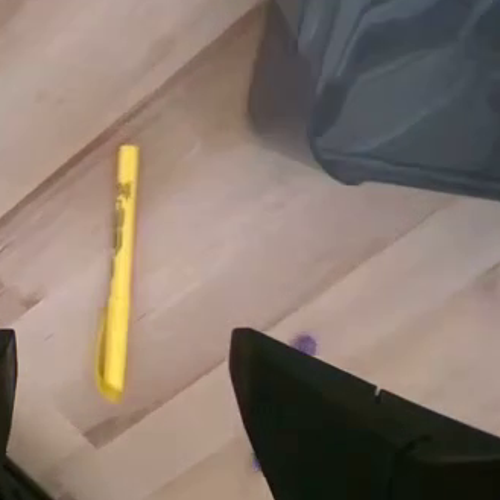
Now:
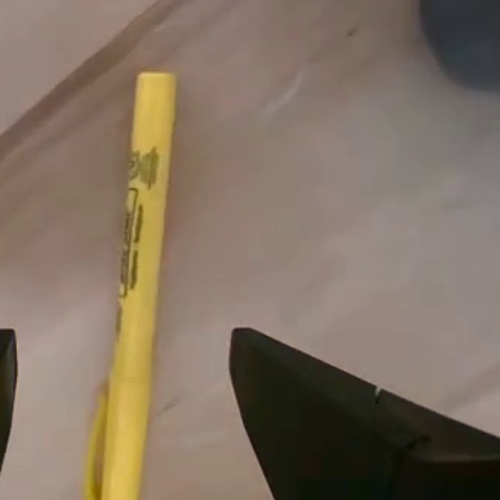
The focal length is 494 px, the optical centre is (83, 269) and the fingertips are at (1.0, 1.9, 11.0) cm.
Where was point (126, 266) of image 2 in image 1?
[116, 239]
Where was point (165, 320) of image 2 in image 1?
[137, 267]
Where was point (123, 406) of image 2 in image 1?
[116, 315]
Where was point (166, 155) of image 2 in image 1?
[135, 184]
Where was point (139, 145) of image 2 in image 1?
[121, 179]
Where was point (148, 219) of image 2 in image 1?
[127, 215]
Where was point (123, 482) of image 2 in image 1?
[116, 360]
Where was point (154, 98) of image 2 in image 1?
[128, 157]
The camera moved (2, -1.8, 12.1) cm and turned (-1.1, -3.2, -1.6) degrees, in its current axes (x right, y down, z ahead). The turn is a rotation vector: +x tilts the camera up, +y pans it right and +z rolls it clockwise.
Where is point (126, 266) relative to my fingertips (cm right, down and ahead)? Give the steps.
Same point in image 1: (116, 239)
Lens distortion: small
Corrected for the turn = (116, 239) rotated by (1.1, 3.2, 1.6) degrees = (145, 231)
Disparity in y = 231 − 266 = -35 px
Pixels from centre = 231 − 269 = -38 px
Depth = (focal length × move down − pixels from centre × move ahead) ÷ disparity = (494 × (-1.8) − (-38) × 12.1) ÷ (-35) = (-889.2 − (-459.8)) ÷ (-35) = -429.4 ÷ (-35) = 12.3 cm
Right of the camera = (x − centre x) × depth ÷ focal length = (126 − 83) × 12.3 ÷ 494 = 1.1 cm
Down from the camera = (y − centre y) × depth ÷ focal length = (266 − 269) × 12.3 ÷ 494 = -0.1 cm
Offset = (right, down, depth) − fingertips = (1.1, -0.1, 12.3) − (1.0, 1.9, 11.0) = (0.1, -2.0, 1.3) cm
Would the fingertips close on that exact spot? no
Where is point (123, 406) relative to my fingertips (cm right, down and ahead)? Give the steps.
Same point in image 1: (116, 315)
Lens distortion: small
Corrected for the turn = (116, 315) rotated by (1.1, 3.2, 1.6) degrees = (143, 307)
Disparity in y = 307 − 406 = -99 px
Pixels from centre = 307 − 269 = 38 px
Depth = (focal length × move down − pixels from centre × move ahead) ÷ disparity = (494 × (-1.8) − 38 × 12.1) ÷ (-99) = (-889.2 − 459.8) ÷ (-99) = -1349 ÷ (-99) = 13.6 cm
Right of the camera = (x − centre x) × depth ÷ focal length = (123 − 83) × 13.6 ÷ 494 = 1.1 cm
Down from the camera = (y − centre y) × depth ÷ focal length = (406 − 269) × 13.6 ÷ 494 = 3.8 cm
Offset = (right, down, depth) − fingertips = (1.1, 3.8, 13.6) − (1.0, 1.9, 11.0) = (0.1, 1.9, 2.6) cm
Would the fingertips close on that exact spot? no
